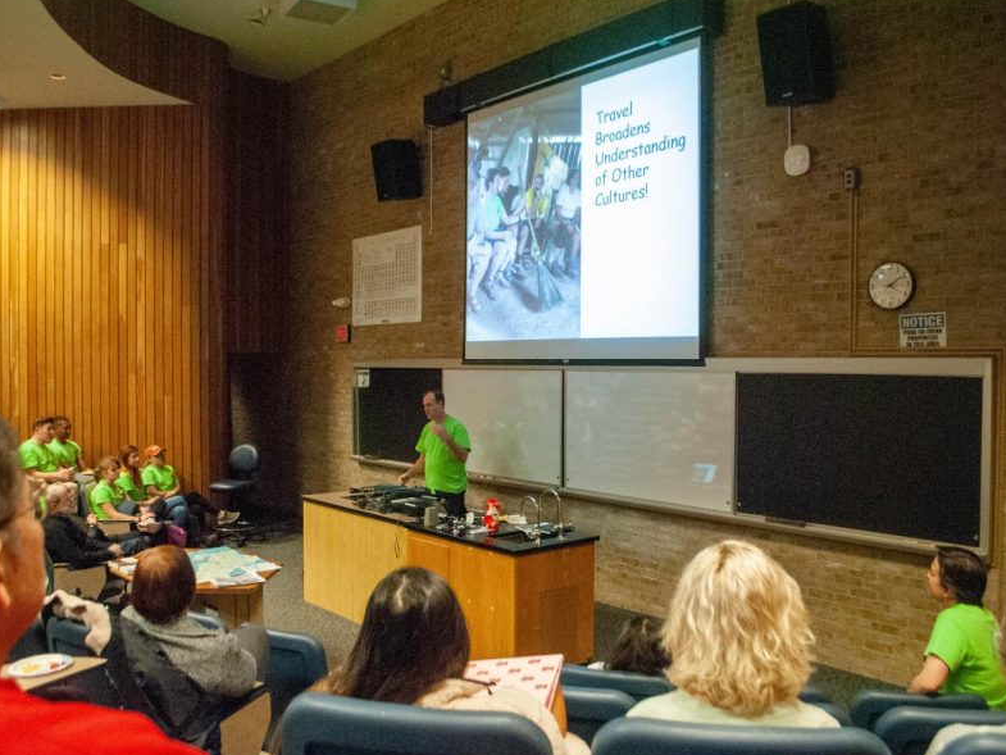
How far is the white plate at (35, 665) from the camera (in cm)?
251.4
